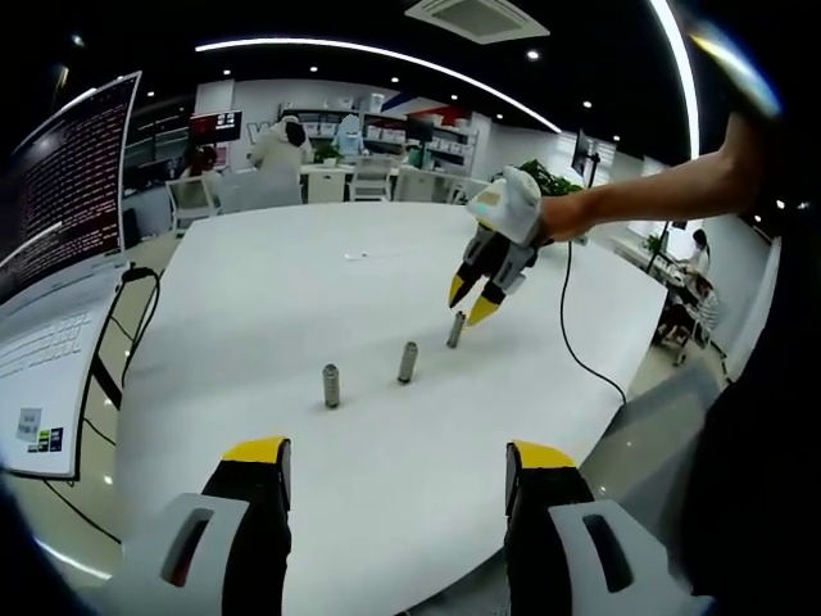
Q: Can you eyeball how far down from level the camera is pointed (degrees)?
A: 32 degrees
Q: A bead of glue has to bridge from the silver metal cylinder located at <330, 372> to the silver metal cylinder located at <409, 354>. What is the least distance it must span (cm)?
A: 7.7 cm
